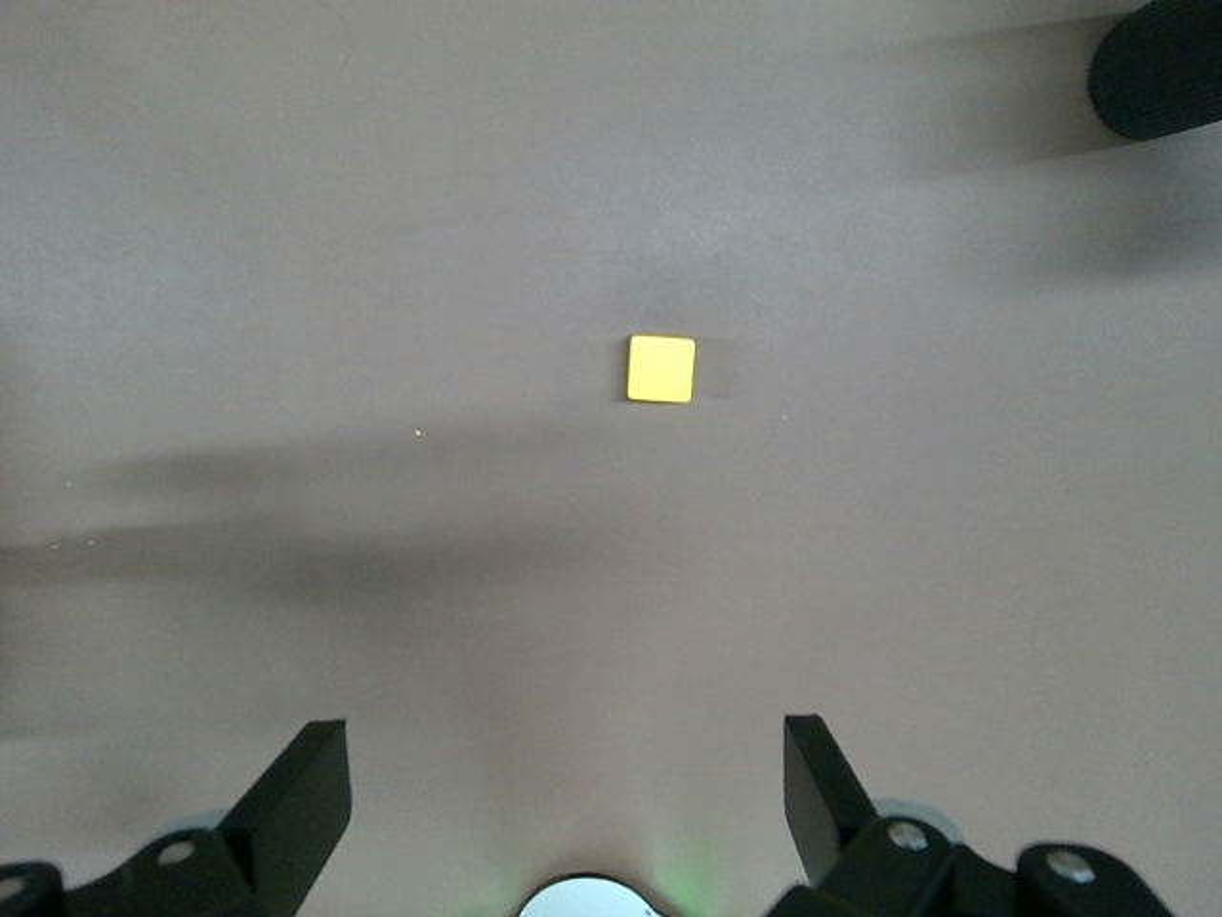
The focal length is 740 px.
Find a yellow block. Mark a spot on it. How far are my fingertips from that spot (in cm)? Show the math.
Where the fingertips would meet: pixel (567, 730), depth ≈ 16.4 cm
Yellow block: pixel (659, 362), depth ≈ 57.2 cm
Ahead = object depth − fingertip depth = 57.2 − 16.4 = 40.8 cm
Right of the fingertips ≈ 4.5 cm
Down from the fingertips ≈ -13.7 cm
Distance = √(ahead² + right² + down²) = √(40.8² + 4.5² + (-13.7)²) = 43.3 cm
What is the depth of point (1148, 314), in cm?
60.8
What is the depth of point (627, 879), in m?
0.717
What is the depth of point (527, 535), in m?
0.650
